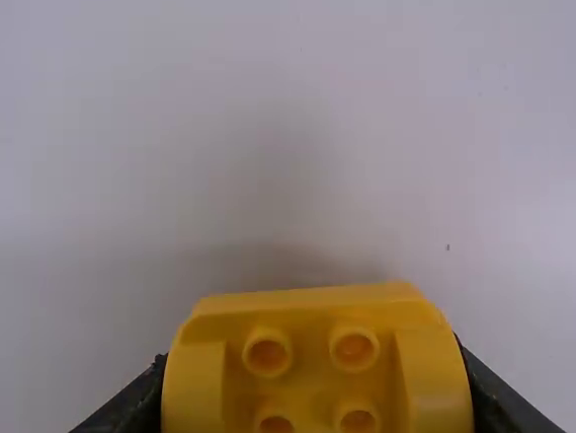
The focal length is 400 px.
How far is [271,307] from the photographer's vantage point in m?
0.08

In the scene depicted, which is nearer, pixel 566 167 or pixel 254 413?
pixel 254 413

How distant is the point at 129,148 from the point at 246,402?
0.210 feet

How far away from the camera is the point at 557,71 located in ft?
0.33

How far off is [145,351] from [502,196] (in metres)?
0.10

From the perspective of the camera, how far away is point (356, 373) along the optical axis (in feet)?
0.25

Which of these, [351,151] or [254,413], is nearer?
[254,413]

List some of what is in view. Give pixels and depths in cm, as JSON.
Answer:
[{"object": "yellow block", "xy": [315, 321], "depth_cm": 7.7}]

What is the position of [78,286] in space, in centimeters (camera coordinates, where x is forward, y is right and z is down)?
(10.1, -5.3, 1.8)

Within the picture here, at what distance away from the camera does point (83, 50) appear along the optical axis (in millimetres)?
93

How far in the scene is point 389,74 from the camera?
0.10m

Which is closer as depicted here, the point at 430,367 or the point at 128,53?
the point at 430,367

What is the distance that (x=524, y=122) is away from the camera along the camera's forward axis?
3.96 inches

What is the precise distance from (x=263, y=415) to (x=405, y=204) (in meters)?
0.06

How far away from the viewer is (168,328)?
4.07 inches

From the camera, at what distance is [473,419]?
0.227 feet

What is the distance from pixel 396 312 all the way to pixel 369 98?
52 millimetres

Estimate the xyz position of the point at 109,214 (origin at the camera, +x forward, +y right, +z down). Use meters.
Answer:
(0.099, -0.044, 0.000)
